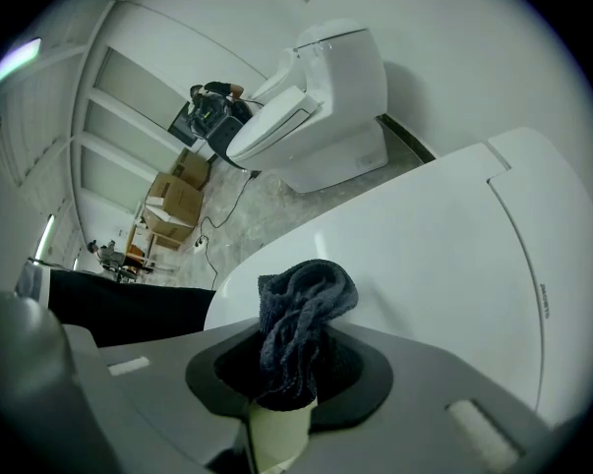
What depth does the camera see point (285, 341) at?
~2.9 inches
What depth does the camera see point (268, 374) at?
~2.6 inches
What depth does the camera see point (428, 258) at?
~4.3 inches
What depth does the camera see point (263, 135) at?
~19.0 inches
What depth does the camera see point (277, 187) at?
~41.9 inches
